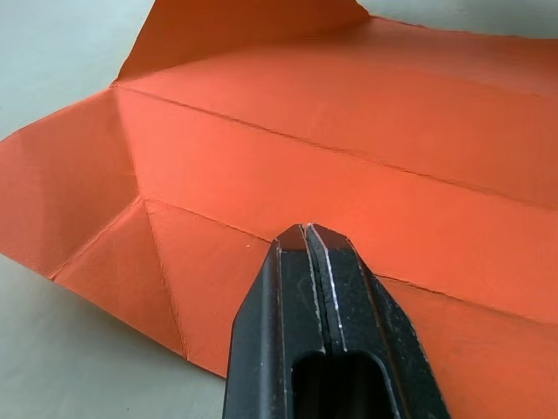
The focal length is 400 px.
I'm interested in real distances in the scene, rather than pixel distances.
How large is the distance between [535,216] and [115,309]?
113mm

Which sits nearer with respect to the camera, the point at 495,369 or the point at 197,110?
the point at 495,369

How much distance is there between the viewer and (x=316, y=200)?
113mm

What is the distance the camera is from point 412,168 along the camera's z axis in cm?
11.9

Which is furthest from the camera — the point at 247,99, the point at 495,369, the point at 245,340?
the point at 247,99

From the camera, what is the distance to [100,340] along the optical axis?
8.9 cm

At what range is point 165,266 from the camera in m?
0.100

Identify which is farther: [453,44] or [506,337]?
[453,44]

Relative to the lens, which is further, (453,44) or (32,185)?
(453,44)

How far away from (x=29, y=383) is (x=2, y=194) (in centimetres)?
4.7

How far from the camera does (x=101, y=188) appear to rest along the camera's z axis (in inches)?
4.32

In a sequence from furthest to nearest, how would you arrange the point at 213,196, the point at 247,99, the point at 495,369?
the point at 247,99 > the point at 213,196 > the point at 495,369

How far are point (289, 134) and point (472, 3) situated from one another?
0.109 m

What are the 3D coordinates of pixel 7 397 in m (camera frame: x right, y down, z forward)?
(-0.060, 0.041, 0.085)

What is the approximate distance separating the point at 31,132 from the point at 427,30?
14.8 centimetres

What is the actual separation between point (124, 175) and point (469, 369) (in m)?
0.103

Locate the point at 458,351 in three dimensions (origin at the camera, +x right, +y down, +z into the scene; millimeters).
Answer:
(39, 31, 86)

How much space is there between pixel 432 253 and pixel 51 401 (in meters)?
0.096

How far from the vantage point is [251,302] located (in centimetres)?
6.6

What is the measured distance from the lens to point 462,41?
155mm

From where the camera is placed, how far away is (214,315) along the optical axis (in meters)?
0.094

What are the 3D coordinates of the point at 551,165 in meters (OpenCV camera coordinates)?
(0.081, -0.013, 0.116)

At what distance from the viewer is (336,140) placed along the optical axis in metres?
0.126
